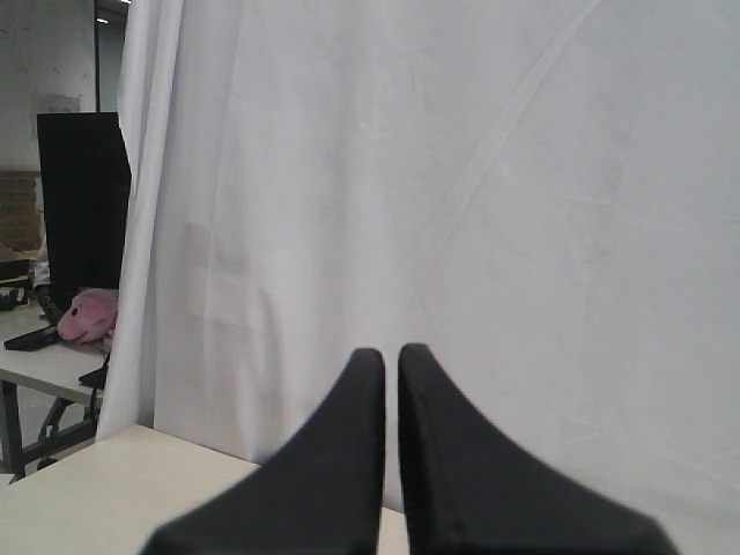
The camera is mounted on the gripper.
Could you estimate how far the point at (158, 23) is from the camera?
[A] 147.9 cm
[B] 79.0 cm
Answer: B
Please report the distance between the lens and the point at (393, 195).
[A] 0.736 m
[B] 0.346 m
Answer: A
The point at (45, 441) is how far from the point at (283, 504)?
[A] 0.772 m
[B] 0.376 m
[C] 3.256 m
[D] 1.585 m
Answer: D
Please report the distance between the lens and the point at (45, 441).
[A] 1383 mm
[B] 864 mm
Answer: A
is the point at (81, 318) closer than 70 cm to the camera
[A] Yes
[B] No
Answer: B
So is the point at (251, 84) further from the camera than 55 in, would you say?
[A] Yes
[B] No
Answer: B
